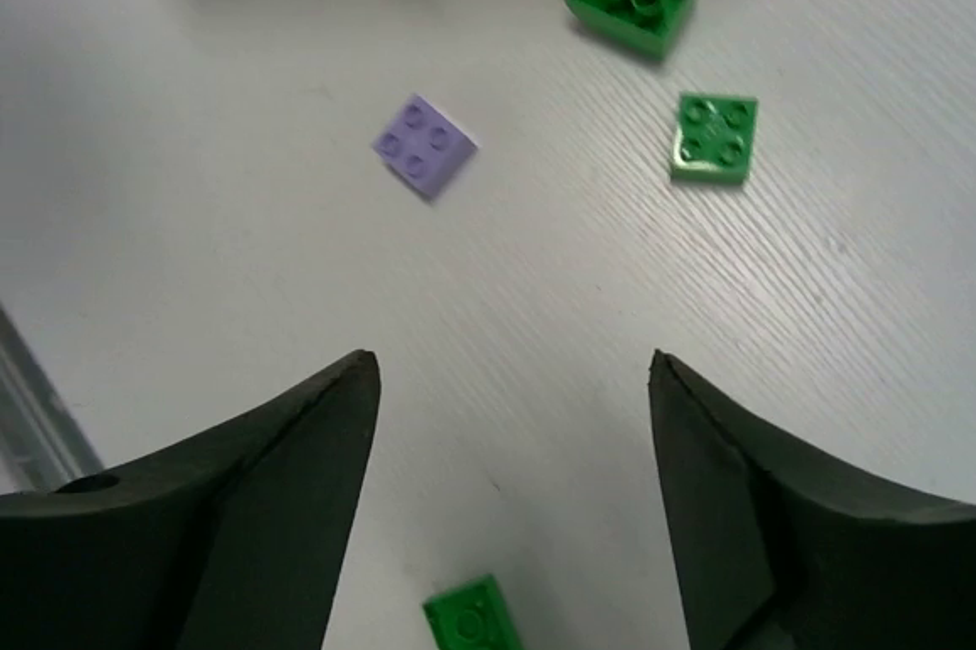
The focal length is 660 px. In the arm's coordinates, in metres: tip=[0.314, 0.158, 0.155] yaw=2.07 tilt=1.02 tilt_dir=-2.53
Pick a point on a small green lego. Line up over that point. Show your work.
Small green lego: pixel (470, 622)
Going straight down, the gripper lands at: (585, 370)
Error right in the picture ≈ -0.049 m
Error up in the picture ≈ -0.107 m
Picture right, in the arm's axes = (cos(yaw), sin(yaw)) = (cos(2.07), sin(2.07)) = (-0.479, 0.878)
Picture up, in the arm's axes = (-sin(yaw), cos(yaw)) = (-0.878, -0.479)
Move = error right · picture right + error up · picture up = -0.049 · (-0.479, 0.878) + (-0.107) · (-0.878, -0.479) = (0.117, 0.008) m
Goal = tip + move = (0.314, 0.158) + (0.117, 0.008) = (0.431, 0.166) m
Distance to move = √(0.117² + 0.008²) = 0.117 m
Lined up before the move (within 0.02 m)? 0.117 ≥ 0.02, so no
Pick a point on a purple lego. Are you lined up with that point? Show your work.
Purple lego: pixel (422, 144)
Going straight down, the gripper lands at: (585, 370)
Error right in the picture ≈ -0.069 m
Error up in the picture ≈ 0.098 m
Picture right, in the arm's axes = (cos(yaw), sin(yaw)) = (cos(2.07), sin(2.07)) = (-0.479, 0.878)
Picture up, in the arm's axes = (-sin(yaw), cos(yaw)) = (-0.878, -0.479)
Move = error right · picture right + error up · picture up = -0.069 · (-0.479, 0.878) + 0.098 · (-0.878, -0.479) = (-0.053, -0.108) m
Goal = tip + move = (0.314, 0.158) + (-0.053, -0.108) = (0.261, 0.050) m
Distance to move = √((-0.053)² + (-0.108)²) = 0.120 m
Lined up (within 0.02 m)? 0.120 ≥ 0.02, so no
